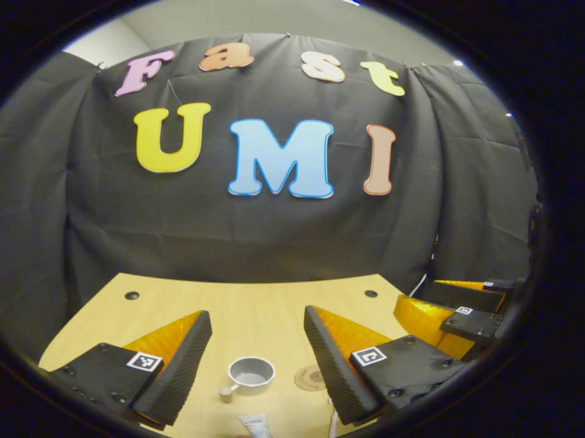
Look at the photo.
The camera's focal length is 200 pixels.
**Where along the depth axis is the spot at pixel (294, 137), counting from the camera?**
645 mm

**Where along the depth axis is the black cloth wall at pixel (253, 231), counting from the camera?**
675 mm

**Where along the depth axis is the desk at pixel (253, 301), counting from the camera?**
543 mm

**Where along the depth axis is the spot at pixel (215, 210), counting from the camera?**
630 mm

**Where along the depth axis is the spot at pixel (100, 280), counting from the camera?**
528 mm

**Where along the depth axis is the spot at pixel (375, 169), counting from the camera?**
689 mm

**For this image, determine the depth of the spot at pixel (212, 233).**
641 mm

**Camera-to-spot at pixel (291, 107) range?**
633 mm

